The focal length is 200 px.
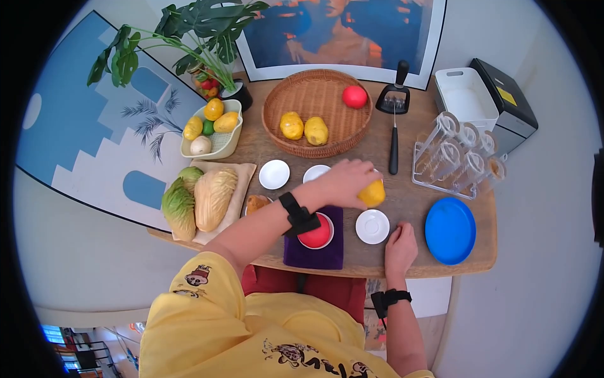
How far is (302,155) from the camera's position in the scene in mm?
528

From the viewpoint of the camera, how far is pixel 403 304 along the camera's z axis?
314mm

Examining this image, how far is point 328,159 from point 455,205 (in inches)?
15.23

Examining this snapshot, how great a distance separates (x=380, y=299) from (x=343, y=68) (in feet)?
2.325

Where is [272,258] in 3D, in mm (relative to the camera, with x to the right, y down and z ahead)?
(-76, 176, 472)

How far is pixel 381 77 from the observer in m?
0.564

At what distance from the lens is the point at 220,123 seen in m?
0.583

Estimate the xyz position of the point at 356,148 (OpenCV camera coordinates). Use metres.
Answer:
(0.153, -0.116, 0.532)

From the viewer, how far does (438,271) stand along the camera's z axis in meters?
0.378

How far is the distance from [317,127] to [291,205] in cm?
27.7

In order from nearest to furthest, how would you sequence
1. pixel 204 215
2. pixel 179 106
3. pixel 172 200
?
pixel 172 200 < pixel 204 215 < pixel 179 106

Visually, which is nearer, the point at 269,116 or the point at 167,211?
the point at 167,211

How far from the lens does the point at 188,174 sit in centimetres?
49.8

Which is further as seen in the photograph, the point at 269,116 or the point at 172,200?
the point at 269,116

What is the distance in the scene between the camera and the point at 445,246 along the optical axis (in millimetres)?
387

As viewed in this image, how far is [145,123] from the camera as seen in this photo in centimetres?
45.7

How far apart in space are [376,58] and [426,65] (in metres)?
0.178

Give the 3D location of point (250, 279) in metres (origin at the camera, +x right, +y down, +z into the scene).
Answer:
(-0.154, 0.266, 0.519)

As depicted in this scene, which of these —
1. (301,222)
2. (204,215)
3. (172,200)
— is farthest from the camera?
(204,215)

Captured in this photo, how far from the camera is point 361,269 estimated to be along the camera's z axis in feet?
1.396

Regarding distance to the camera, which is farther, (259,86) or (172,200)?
(259,86)

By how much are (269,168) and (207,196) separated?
0.187m

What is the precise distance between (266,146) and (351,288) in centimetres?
48.8
